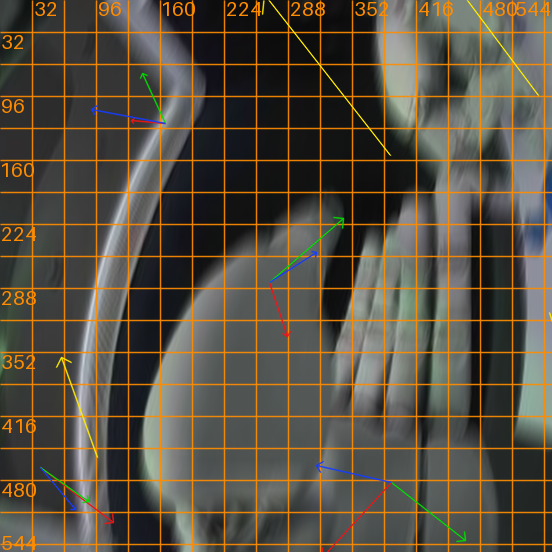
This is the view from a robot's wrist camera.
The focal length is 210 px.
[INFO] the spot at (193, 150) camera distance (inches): 47.2
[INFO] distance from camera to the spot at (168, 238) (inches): 41.2
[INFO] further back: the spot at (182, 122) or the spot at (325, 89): spot at (182, 122)
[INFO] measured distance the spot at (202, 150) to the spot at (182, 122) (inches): 15.4
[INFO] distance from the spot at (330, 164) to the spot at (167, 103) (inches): 49.3
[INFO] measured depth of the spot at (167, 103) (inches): 47.3
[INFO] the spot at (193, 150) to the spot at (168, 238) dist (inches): 19.4
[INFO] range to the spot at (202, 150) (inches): 45.1
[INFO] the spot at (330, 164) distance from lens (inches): 28.5
